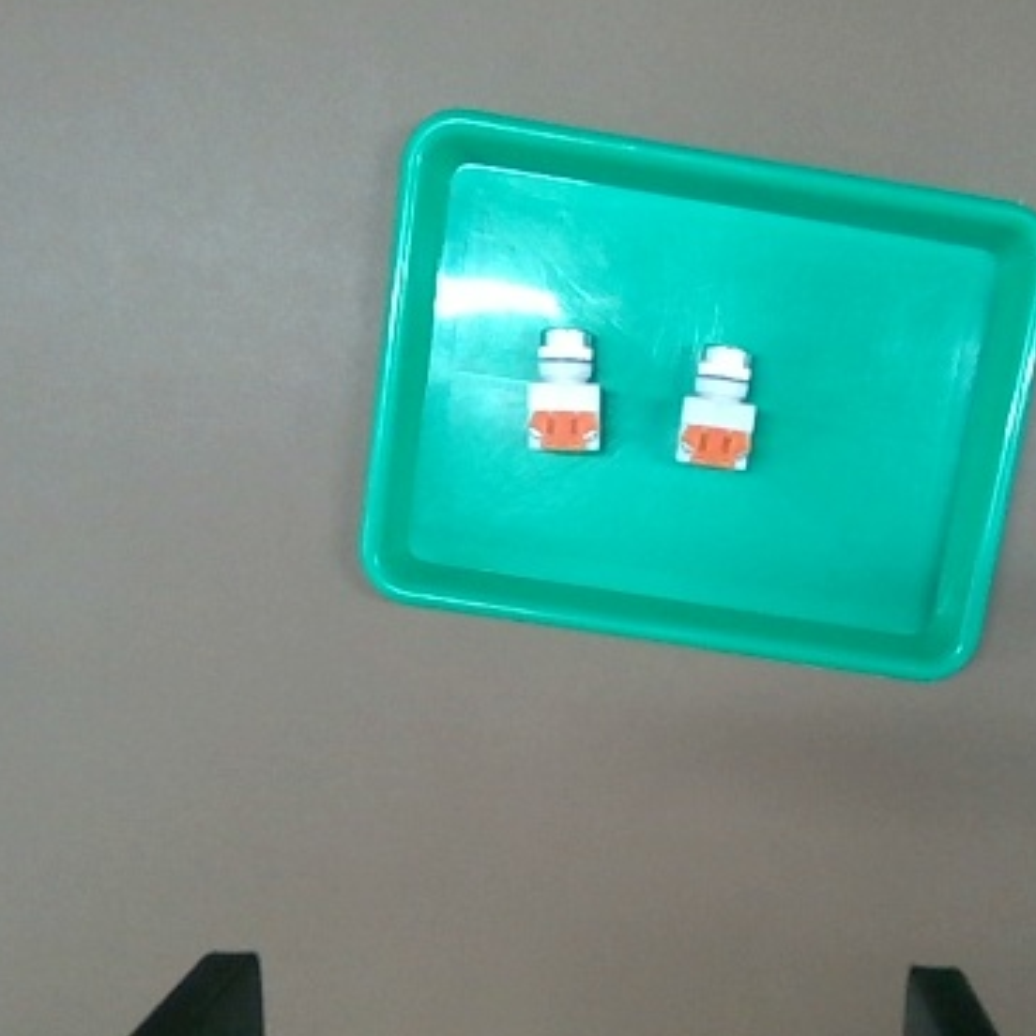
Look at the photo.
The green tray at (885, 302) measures 33.5cm across.
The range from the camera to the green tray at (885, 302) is 58.4cm.
